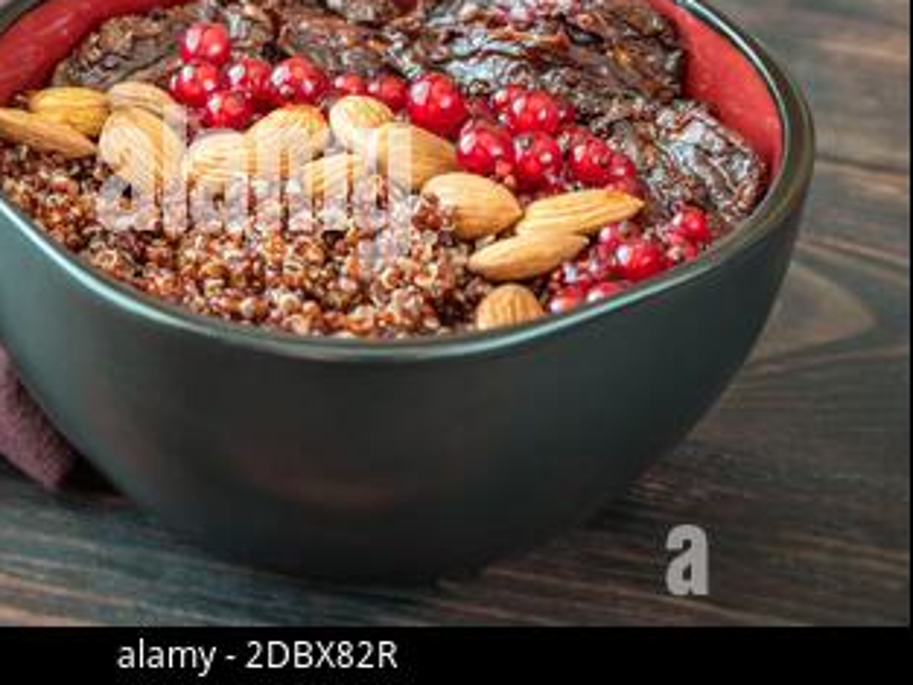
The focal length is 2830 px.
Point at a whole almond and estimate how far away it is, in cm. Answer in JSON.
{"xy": [579, 211], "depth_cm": 51.3}
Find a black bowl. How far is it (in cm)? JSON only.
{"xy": [322, 397], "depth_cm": 46.1}
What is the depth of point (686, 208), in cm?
52.1
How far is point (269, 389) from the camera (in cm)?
46.2
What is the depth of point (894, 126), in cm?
66.4
